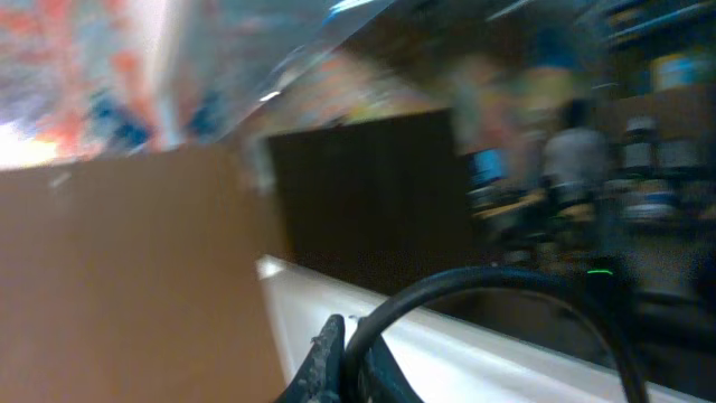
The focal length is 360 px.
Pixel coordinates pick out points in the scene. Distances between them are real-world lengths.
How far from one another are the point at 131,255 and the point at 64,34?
2431mm

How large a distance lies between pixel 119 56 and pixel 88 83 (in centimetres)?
37.1

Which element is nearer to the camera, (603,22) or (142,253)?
(142,253)

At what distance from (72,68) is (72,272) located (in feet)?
7.836

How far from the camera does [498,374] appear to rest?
395 millimetres

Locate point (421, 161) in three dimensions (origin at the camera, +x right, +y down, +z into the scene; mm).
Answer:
(265, -155, 1452)

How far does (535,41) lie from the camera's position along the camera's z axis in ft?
9.214

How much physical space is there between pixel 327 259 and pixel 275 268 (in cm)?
22.1

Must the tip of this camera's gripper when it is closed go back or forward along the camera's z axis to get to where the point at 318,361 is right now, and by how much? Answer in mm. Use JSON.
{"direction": "back", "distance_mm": 27}

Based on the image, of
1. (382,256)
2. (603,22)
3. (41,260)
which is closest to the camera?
(41,260)

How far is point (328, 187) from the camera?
1233 millimetres

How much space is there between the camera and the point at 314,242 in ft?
3.889

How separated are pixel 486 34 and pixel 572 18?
1.919ft

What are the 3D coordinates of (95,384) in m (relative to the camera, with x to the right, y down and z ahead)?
(-0.608, 0.431, 0.843)

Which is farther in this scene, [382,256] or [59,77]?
[59,77]

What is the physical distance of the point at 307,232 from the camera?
117.7 centimetres

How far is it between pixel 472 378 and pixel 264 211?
2.774ft

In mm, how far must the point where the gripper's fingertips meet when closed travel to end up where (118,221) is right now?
971

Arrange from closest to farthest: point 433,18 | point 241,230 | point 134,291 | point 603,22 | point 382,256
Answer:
point 134,291
point 241,230
point 382,256
point 433,18
point 603,22

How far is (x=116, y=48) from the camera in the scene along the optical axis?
7.729 ft

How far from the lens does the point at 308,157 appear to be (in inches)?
47.80

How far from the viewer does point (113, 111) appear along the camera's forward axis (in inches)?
101.34

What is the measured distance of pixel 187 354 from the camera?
3.128ft

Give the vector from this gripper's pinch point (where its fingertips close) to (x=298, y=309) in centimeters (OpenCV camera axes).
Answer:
(-13.3, 22.2, 76.1)

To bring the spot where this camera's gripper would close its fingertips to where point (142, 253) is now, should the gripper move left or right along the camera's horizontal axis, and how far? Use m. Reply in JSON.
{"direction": "left", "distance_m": 0.530}

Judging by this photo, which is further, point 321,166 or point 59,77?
point 59,77

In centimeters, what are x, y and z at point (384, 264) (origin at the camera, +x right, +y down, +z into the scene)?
(10.7, 23.3, 132.2)
